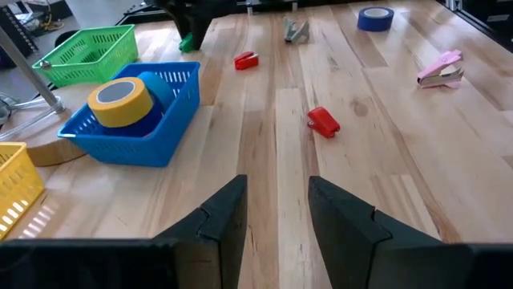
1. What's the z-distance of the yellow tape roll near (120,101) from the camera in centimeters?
The camera is 27.4 centimetres from the yellow tape roll near (120,101).
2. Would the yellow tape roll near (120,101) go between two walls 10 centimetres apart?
yep
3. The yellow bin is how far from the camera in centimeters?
I'd say 26.4 centimetres.
